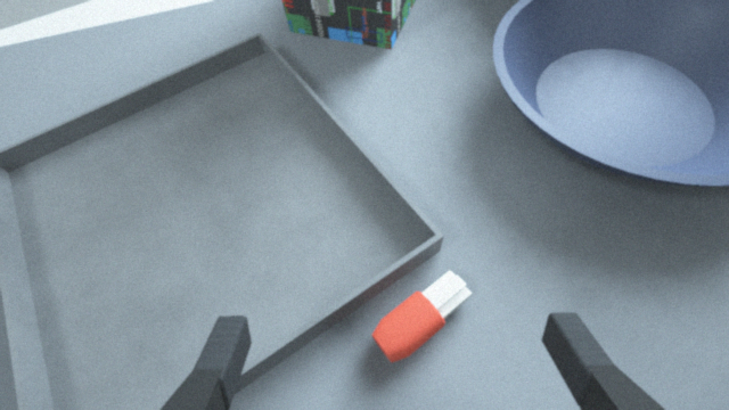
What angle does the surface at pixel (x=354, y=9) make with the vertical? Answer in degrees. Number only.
0
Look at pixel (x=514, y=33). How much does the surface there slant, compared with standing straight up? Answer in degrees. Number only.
35
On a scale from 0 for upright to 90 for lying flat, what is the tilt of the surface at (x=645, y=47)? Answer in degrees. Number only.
48
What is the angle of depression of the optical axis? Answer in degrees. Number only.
59
